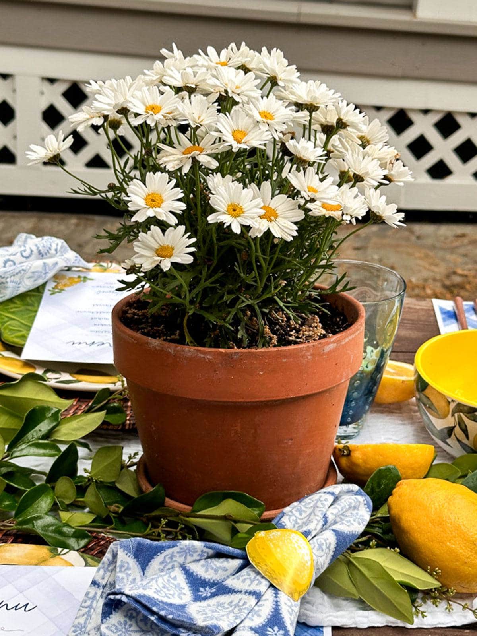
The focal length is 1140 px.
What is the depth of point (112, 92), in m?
0.704
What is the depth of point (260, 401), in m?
0.710
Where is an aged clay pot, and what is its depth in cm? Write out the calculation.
Pixel: (238, 410)
Edges: (135, 414), (342, 406)
Apparent size = sqrt((342 - 135)^2 + (414 - 406)^2) = 207 px
Physical size ≈ 13.2 cm
Distance = focal length * physical size / apparent size = 1140 * 13.2 / 207 = 72.7 cm
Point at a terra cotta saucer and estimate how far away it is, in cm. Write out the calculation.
Pixel: (187, 508)
Edges: (140, 486), (332, 484)
Apparent size = sqrt((332 - 140)^2 + (486 - 484)^2) = 192 px
Physical size ≈ 13.0 cm
Distance = focal length * physical size / apparent size = 1140 * 13.0 / 192 = 77.2 cm
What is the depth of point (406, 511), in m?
0.698
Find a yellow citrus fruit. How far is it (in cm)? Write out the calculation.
Pixel: (381, 456)
Edges: (335, 460), (433, 458)
Apparent size = sqrt((433 - 335)^2 + (460 - 458)^2) = 98 px
Physical size ≈ 6.6 cm
Distance = focal length * physical size / apparent size = 1140 * 6.6 / 98 = 76.8 cm
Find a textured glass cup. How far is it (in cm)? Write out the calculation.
Pixel: (376, 333)
Edges: (351, 439), (376, 264)
Apparent size = sqrt((376 - 351)^2 + (439 - 264)^2) = 177 px
Physical size ≈ 13.3 cm
Distance = focal length * physical size / apparent size = 1140 * 13.3 / 177 = 85.7 cm
